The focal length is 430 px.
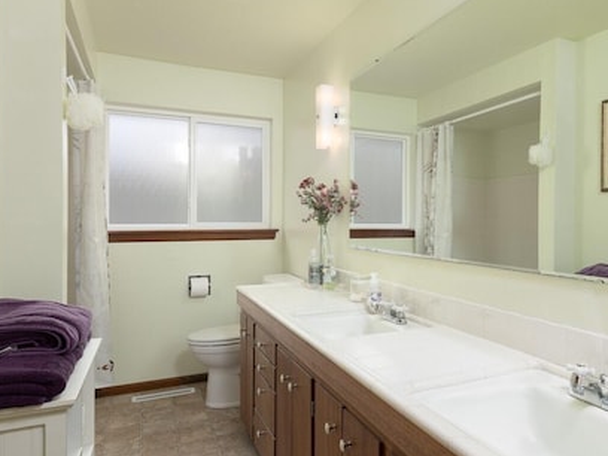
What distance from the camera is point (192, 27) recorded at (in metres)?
2.83

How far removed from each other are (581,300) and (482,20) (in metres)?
1.05

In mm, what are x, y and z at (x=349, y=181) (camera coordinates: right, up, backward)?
(276, 273, -2511)

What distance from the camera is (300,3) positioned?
2.46 metres

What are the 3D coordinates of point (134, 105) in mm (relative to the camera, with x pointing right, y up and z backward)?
(-1250, 923, -3403)

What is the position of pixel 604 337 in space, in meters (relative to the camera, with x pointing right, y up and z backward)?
(0.79, -0.29, -1.06)

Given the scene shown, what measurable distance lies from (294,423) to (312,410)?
0.24 m

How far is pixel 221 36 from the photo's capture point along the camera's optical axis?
9.65 feet

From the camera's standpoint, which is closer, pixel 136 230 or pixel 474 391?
pixel 474 391

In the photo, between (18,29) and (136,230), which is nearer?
(18,29)

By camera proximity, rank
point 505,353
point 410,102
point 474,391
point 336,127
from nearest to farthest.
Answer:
point 474,391 < point 505,353 < point 410,102 < point 336,127

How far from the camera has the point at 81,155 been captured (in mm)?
2867

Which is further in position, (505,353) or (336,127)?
(336,127)

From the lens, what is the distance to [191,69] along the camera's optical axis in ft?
11.5

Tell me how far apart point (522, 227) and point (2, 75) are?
6.35ft

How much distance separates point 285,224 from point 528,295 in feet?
8.19

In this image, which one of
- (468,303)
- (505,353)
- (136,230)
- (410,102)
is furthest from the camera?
(136,230)

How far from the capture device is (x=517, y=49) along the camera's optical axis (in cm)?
139

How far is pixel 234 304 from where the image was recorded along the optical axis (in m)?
3.64

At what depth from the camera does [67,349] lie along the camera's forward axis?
1342 millimetres

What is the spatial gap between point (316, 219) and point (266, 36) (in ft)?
4.15

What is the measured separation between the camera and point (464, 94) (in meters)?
1.66

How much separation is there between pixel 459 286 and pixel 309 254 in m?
1.58
